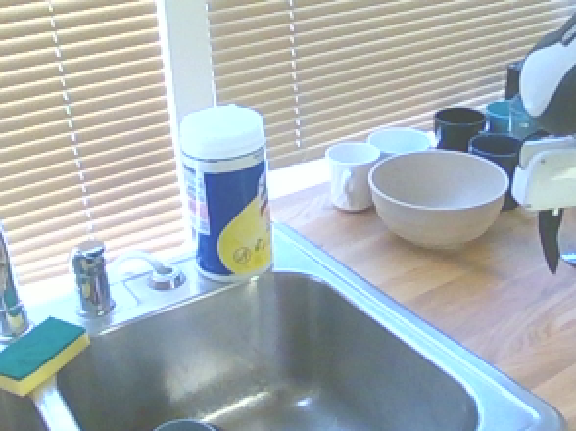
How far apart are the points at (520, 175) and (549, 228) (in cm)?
8.1
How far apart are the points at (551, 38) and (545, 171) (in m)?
0.199
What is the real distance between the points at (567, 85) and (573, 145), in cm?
19.0
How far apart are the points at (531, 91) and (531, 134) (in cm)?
13.4
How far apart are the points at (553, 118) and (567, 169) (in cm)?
16.7
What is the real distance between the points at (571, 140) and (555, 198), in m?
0.069
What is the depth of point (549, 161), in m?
0.857
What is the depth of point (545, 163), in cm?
85.7
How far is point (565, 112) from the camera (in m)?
0.713
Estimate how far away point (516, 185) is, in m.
0.883
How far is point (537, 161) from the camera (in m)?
0.855
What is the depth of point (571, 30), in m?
0.677
